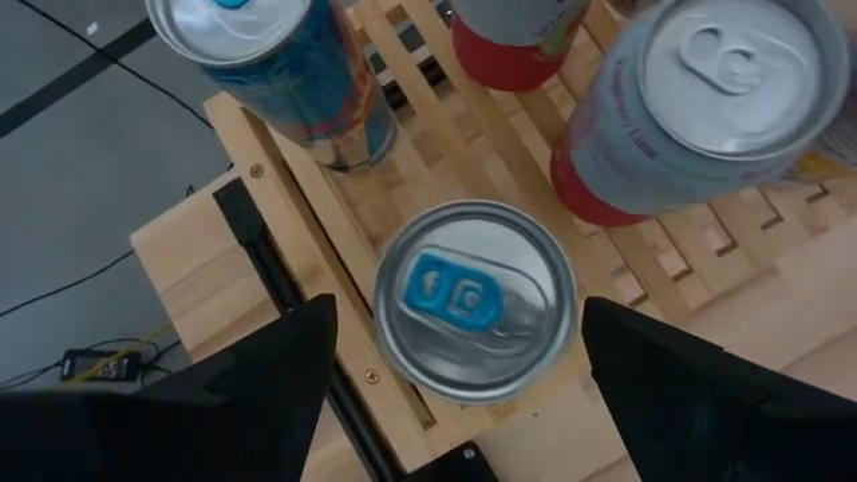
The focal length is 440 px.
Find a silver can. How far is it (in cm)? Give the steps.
Pixel: (474, 296)
Edge pixels: (395, 364), (550, 236)
Apparent span = √((550 - 395)² + (364 - 236)²) = 201 px
Actual span ≈ 5.2 cm
Distance from the camera = focal length · actual span / apparent span = 440 · 5.2 / 201 = 11.4 cm
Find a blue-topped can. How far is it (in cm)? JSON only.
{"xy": [275, 47], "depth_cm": 12.3}
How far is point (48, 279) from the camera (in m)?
1.387
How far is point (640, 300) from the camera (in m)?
0.238
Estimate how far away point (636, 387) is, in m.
0.085
